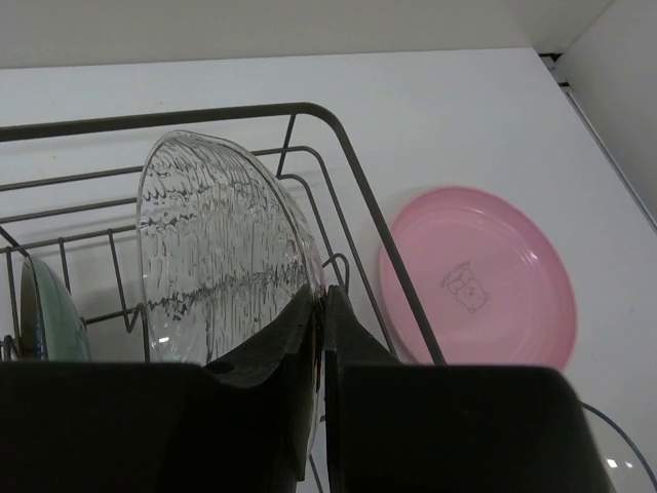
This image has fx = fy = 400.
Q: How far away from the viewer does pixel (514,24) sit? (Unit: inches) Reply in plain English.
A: The z-distance from the camera to pixel (514,24) is 20.6 inches.
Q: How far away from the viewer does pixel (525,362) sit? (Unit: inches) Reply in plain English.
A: The z-distance from the camera to pixel (525,362) is 14.1 inches.
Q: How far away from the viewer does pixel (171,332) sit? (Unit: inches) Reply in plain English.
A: The z-distance from the camera to pixel (171,332) is 8.0 inches.
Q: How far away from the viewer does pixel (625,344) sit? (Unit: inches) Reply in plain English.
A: The z-distance from the camera to pixel (625,344) is 16.2 inches.
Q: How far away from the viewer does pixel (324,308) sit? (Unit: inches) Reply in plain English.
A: The z-distance from the camera to pixel (324,308) is 4.7 inches.
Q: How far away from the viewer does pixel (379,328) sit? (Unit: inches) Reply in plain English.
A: The z-distance from the camera to pixel (379,328) is 13.3 inches.
